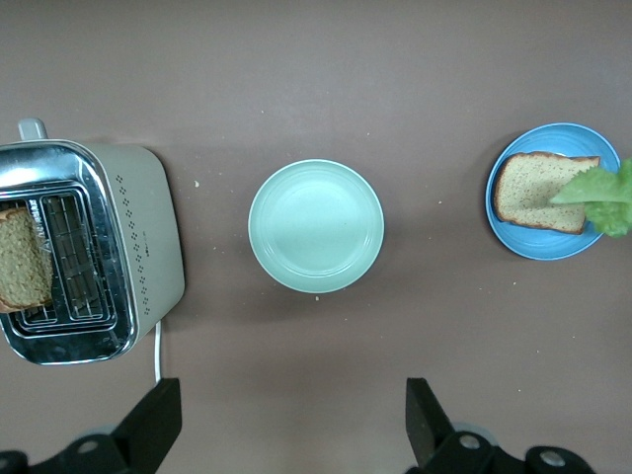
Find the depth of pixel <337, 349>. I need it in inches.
Approx. 24.8in

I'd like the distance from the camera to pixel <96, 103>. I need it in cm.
Approx. 55.1cm

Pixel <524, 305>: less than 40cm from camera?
No

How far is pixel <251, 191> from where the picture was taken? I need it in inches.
Approx. 22.7in

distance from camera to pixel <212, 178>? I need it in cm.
Approx. 57.3cm

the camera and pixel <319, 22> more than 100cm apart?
No

